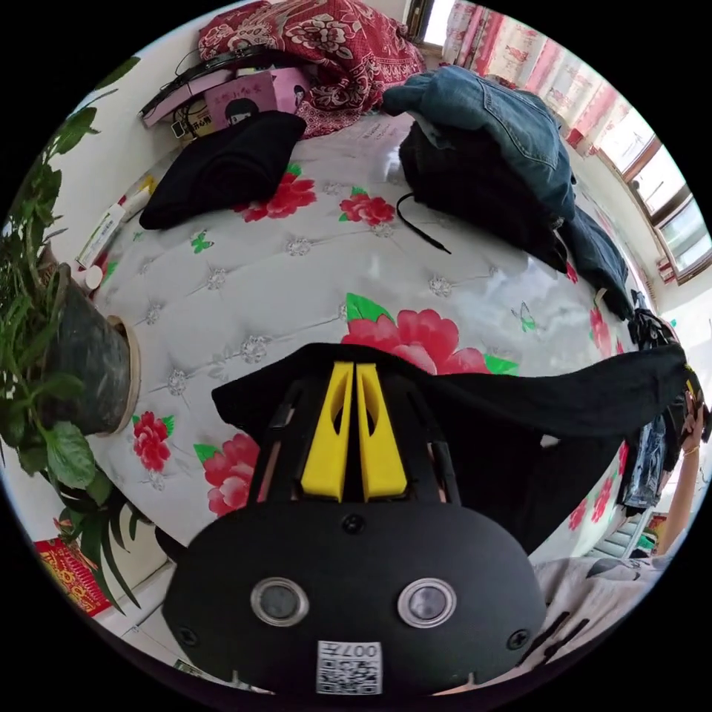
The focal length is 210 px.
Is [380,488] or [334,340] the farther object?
[334,340]

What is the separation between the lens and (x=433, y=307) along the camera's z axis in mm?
217

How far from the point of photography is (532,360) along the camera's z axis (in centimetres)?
22.1

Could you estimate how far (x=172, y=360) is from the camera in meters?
0.183

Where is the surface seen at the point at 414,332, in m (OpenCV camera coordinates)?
(0.057, -0.030, 0.210)

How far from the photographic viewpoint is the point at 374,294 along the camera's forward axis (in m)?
0.214

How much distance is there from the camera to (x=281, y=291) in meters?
0.206

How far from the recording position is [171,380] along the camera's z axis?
179 mm

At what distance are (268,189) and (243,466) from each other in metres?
0.339

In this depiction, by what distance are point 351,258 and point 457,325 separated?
0.141m

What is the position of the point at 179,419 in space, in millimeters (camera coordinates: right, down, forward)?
(-194, 63, 172)

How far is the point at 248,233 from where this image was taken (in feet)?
0.713

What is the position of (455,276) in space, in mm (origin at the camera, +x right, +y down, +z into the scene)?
(119, -105, 229)

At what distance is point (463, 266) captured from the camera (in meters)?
0.234

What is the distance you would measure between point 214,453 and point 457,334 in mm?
286

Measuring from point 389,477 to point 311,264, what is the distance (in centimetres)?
22.0

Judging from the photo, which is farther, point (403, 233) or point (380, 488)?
point (403, 233)

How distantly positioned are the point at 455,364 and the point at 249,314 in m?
0.223

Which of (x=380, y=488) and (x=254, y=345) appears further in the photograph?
(x=254, y=345)

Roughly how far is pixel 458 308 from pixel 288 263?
0.656 ft

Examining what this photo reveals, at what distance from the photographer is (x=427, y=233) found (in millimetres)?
239
